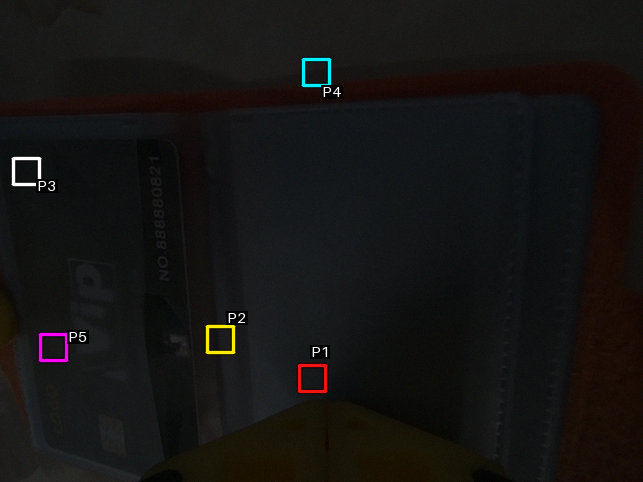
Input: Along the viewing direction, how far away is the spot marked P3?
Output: about 4.1 inches
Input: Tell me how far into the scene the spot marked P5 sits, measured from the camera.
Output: about 4.4 inches
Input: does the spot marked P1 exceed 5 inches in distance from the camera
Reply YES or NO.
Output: NO
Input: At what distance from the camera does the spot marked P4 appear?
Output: about 3.3 inches
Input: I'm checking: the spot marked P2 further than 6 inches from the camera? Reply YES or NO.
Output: NO
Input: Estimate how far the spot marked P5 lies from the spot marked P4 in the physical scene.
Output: about 3.7 inches
